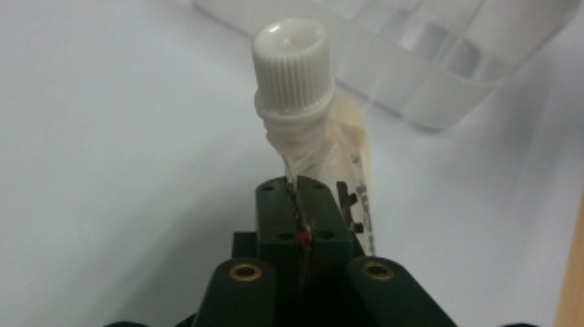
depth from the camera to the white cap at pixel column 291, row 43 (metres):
0.088
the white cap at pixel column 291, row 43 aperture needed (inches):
0.7
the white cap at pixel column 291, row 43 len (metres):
0.024
